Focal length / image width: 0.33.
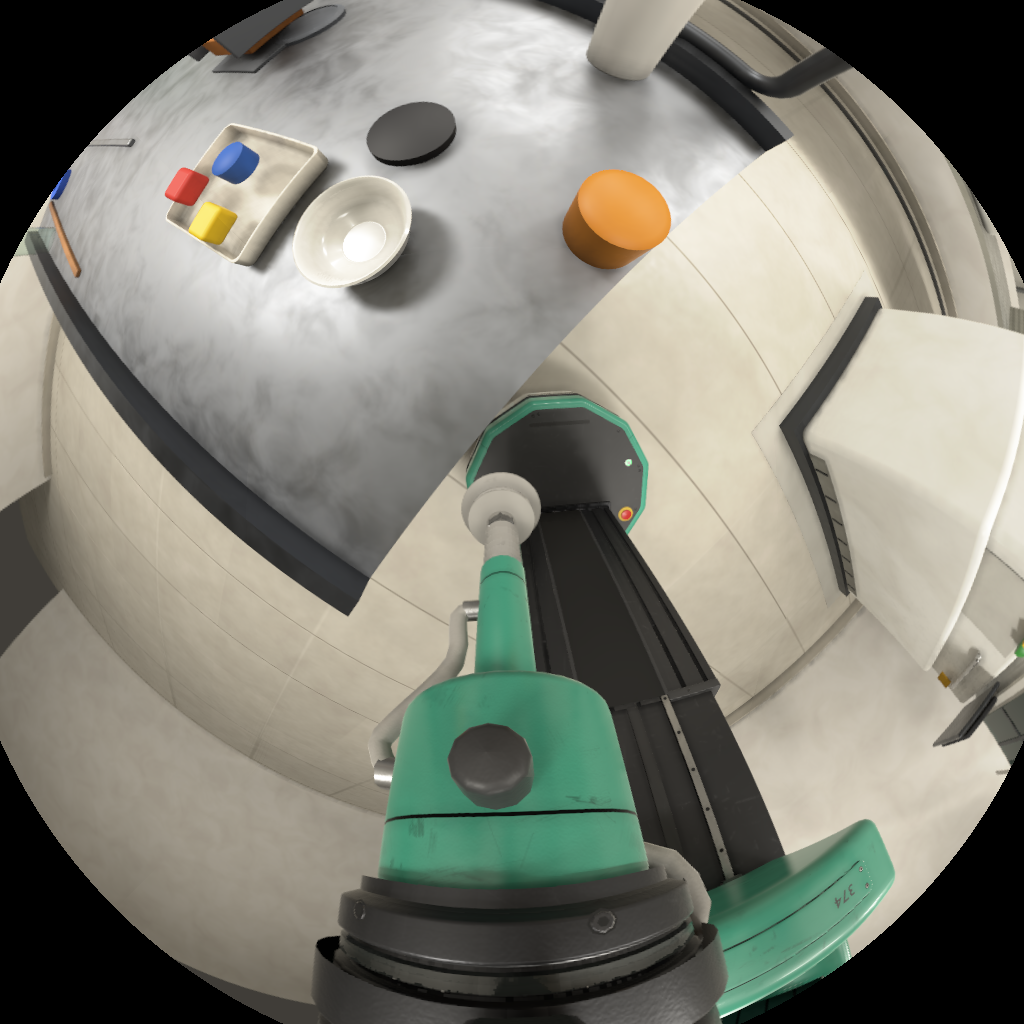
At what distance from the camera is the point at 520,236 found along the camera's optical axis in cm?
21.2

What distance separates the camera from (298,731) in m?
2.07

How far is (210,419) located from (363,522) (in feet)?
0.72

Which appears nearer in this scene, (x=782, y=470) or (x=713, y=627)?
(x=782, y=470)

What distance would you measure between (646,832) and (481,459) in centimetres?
87.5

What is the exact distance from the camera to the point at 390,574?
4.467ft

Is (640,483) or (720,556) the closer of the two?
(640,483)

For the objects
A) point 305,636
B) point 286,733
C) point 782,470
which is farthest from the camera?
point 286,733

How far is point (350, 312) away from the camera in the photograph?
23.1 centimetres

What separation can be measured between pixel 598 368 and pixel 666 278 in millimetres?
441

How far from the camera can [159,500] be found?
1.14 metres

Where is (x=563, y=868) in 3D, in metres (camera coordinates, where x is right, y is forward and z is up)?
(0.007, 0.027, -0.049)

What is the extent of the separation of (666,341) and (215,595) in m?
2.57

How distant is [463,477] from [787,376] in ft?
4.77

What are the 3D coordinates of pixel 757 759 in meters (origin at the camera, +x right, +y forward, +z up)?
(2.052, 1.745, -2.068)

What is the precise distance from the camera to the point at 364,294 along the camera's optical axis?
0.23 m

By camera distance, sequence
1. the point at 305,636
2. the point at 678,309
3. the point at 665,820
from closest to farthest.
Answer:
the point at 665,820 < the point at 678,309 < the point at 305,636

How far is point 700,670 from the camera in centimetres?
43.1

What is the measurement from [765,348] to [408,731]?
1582 millimetres

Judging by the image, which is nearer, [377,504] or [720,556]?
[377,504]

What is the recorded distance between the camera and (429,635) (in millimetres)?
1523

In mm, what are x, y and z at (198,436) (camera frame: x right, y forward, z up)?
(-357, 261, 86)

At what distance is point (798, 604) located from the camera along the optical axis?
1650 mm
